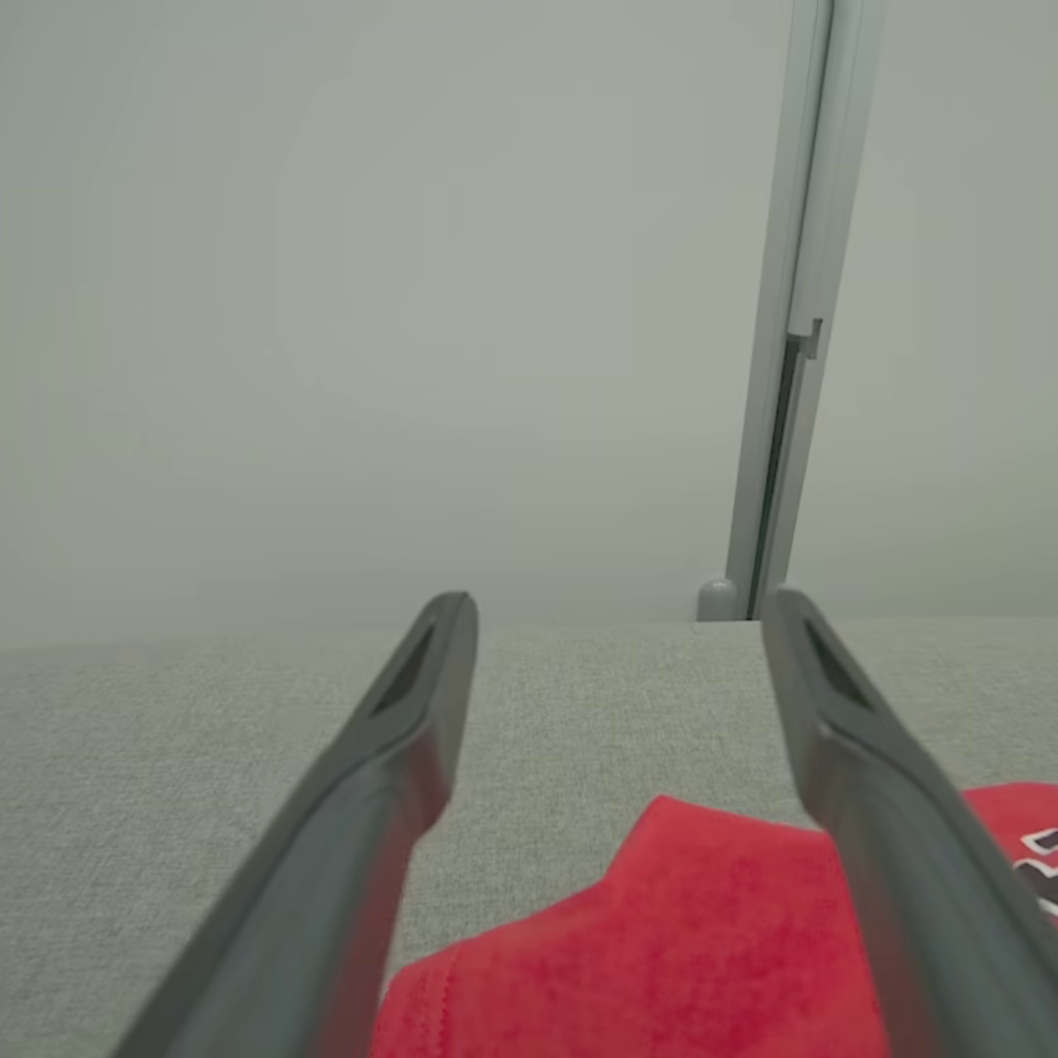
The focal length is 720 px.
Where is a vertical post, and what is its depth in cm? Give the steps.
Position in the image: (791, 307)
Edges: (756, 304), (835, 317)
Span in pixels = √((835 - 756)² + (317 - 304)²) = 80 px
True span ≈ 7.0 cm
Depth = focal length · true span / span in pixels = 720 · 7.0 / 80 = 63.0 cm
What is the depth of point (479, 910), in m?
0.23
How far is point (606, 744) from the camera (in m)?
0.31
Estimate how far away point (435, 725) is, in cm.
8.1
